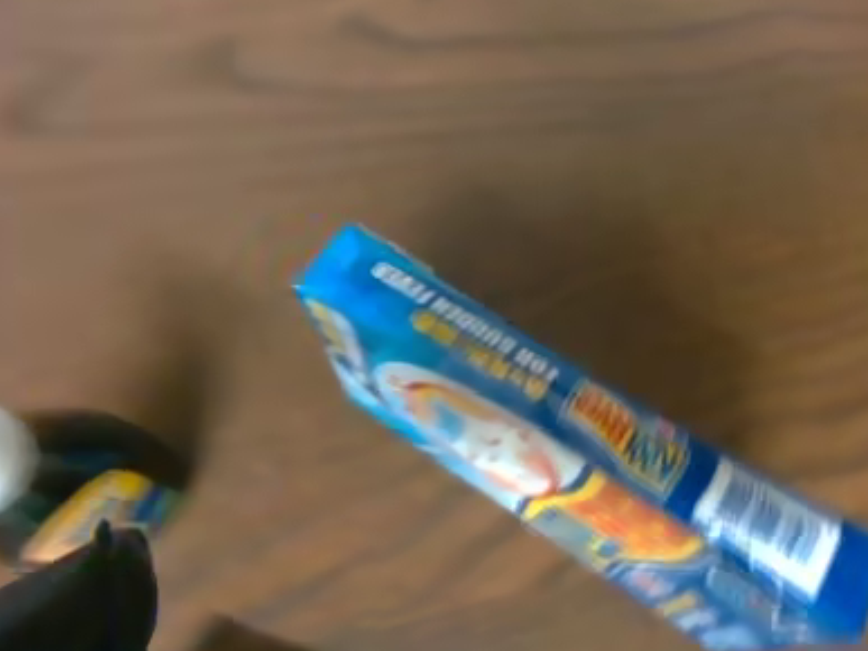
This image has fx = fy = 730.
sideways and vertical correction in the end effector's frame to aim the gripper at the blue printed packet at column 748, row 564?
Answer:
5.6 centimeters right / 5.4 centimeters down
